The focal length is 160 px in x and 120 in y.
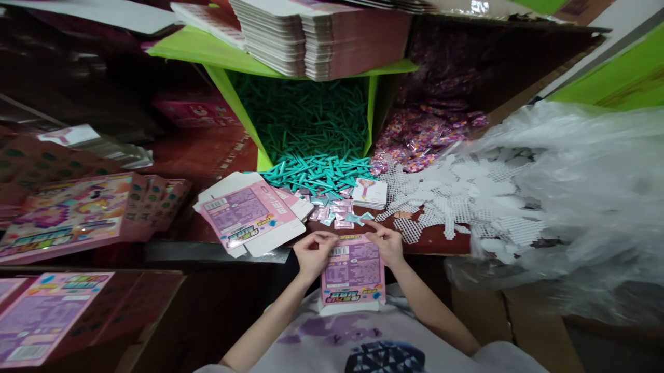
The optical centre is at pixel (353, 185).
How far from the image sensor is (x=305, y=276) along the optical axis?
298mm

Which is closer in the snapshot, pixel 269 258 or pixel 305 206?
pixel 305 206

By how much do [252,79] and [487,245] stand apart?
0.935 m

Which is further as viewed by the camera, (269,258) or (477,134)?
(269,258)

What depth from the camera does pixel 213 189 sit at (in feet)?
1.480

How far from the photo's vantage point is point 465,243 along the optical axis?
476 mm

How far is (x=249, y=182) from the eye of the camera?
1.531 feet

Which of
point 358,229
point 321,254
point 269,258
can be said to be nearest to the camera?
point 321,254

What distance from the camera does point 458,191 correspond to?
1.599ft

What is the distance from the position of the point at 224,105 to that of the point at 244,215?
529mm

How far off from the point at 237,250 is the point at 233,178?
10.31 inches

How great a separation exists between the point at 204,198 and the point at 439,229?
65.9cm

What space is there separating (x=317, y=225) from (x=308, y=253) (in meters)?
0.162

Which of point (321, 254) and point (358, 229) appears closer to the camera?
point (321, 254)

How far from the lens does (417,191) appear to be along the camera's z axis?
0.512 metres

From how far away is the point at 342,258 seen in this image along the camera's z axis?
32.9 cm

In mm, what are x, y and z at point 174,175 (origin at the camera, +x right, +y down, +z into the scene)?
(-557, -43, 512)

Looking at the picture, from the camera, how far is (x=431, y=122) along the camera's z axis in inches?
23.74

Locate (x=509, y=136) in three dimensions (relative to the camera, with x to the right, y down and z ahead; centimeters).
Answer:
(39.2, -16.4, 41.7)

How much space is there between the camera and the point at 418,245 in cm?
45.5

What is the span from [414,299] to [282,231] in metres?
0.331

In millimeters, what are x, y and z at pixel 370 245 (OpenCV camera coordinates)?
(32, 163, 337)

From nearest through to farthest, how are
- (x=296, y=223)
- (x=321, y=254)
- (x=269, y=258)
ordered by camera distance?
(x=321, y=254) → (x=296, y=223) → (x=269, y=258)
